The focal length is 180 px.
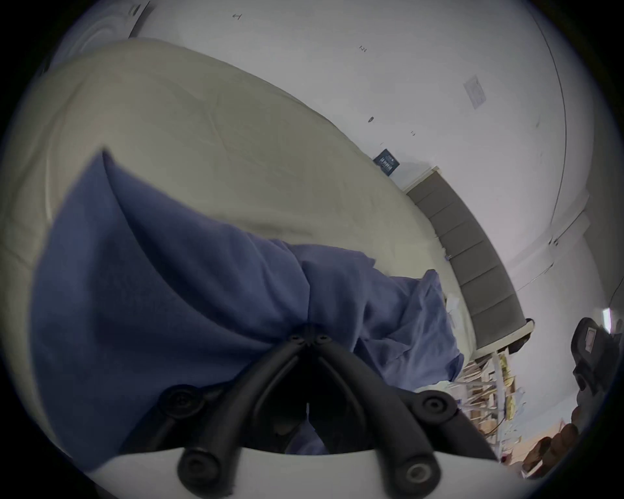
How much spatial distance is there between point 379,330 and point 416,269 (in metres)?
0.33

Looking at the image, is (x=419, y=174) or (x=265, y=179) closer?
(x=265, y=179)

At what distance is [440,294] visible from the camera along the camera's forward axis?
19.6 centimetres

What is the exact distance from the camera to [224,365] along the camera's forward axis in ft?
0.28

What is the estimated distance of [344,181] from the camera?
0.35 metres

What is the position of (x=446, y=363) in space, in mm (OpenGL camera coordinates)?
(182, -154, -175)

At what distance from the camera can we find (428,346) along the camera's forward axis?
163mm

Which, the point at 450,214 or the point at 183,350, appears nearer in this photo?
the point at 183,350

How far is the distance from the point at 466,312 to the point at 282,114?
1019 mm

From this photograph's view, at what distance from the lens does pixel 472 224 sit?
0.75 metres

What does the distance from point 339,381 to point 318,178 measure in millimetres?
269

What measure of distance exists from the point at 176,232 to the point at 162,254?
1.4 cm

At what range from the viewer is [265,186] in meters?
0.18

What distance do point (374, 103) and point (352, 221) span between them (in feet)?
3.25

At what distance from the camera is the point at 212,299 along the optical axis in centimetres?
8.9

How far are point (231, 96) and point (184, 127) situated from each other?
19.2 cm

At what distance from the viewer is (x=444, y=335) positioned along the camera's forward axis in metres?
0.18

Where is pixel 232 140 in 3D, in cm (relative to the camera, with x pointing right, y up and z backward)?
(-9.4, 12.8, -17.8)

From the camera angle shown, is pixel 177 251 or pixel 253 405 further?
pixel 177 251

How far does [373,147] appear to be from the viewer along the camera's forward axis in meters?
1.03

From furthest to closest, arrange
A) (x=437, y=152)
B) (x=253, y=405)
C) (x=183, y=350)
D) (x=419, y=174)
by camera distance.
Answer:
(x=419, y=174) > (x=437, y=152) > (x=183, y=350) > (x=253, y=405)

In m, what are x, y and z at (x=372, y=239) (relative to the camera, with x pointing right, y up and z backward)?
(0.100, 0.017, -0.296)

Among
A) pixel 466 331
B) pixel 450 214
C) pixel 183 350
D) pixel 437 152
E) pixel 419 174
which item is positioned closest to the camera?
pixel 183 350
